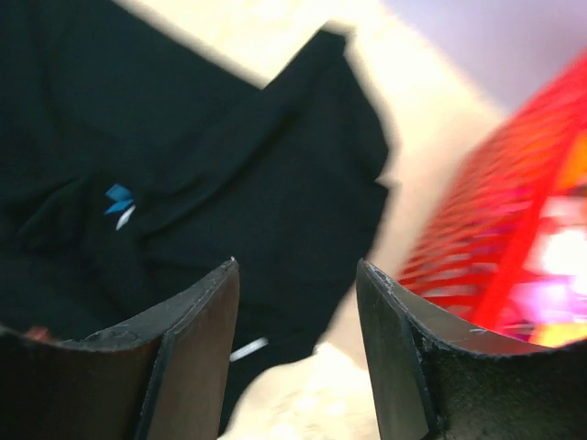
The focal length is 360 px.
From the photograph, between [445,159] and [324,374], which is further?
[445,159]

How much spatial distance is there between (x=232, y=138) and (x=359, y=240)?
0.174 meters

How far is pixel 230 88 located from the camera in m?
0.404

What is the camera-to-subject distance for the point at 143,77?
39.4 centimetres

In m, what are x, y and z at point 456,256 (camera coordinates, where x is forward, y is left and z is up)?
(0.272, -0.118, -0.023)

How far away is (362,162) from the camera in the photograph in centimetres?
41.0

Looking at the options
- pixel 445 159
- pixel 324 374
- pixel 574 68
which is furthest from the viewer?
pixel 445 159

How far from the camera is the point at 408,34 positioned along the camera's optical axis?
0.472 m

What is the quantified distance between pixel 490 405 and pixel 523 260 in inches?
6.29

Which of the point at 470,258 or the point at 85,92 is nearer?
the point at 470,258

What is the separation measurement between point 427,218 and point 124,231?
328 millimetres

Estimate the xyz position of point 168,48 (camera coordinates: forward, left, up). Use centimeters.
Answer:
(40.6, 15.1, 20.2)

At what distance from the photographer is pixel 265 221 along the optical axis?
1.257ft

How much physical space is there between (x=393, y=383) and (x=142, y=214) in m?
0.322

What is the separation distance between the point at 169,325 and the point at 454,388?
59 mm

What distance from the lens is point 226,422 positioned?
337 millimetres

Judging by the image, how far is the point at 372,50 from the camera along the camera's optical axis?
1.501 feet

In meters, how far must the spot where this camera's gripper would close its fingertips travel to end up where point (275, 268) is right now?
0.226

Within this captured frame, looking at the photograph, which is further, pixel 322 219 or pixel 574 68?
pixel 322 219

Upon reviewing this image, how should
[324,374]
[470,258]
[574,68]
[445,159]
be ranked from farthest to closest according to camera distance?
[445,159] → [324,374] → [574,68] → [470,258]

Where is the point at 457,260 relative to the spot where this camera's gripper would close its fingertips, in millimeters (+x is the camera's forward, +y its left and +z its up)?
(115, -117, -8)

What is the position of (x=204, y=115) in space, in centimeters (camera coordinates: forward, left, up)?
(39.4, 10.5, 12.0)

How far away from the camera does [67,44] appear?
0.387 metres

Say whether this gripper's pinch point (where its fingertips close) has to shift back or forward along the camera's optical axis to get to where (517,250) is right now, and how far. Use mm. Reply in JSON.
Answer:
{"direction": "forward", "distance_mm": 45}

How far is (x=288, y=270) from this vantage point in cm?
37.6

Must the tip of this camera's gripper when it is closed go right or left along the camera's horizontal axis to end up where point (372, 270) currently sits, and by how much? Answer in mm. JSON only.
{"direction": "right", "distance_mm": 27}

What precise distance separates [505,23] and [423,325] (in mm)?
451
